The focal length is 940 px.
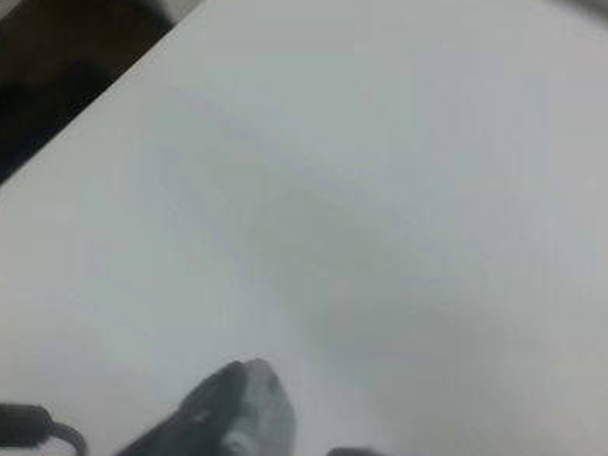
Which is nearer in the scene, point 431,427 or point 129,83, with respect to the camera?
point 431,427

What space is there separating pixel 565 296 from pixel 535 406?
0.214ft

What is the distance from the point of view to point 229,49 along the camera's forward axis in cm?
76.2

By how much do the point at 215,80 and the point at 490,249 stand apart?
0.292 meters

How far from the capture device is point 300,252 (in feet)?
2.006

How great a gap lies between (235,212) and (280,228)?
0.043 meters

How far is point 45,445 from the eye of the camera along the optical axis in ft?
1.998

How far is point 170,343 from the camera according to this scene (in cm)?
61.3

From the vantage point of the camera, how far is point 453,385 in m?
0.517

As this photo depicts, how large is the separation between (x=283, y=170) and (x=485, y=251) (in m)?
0.167

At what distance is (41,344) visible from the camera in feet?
2.178

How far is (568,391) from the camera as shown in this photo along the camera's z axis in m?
0.490

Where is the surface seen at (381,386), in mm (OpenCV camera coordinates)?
(44, 89, 533)

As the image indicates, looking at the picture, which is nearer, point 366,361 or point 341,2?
point 366,361

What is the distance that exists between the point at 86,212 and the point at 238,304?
181mm

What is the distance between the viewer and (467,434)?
0.497 m

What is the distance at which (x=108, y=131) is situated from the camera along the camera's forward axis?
769 mm

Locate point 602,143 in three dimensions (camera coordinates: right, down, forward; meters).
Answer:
(0.173, -0.049, 0.568)

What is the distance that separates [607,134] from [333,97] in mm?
195

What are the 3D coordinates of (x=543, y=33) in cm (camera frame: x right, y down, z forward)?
(15.5, -12.6, 63.5)
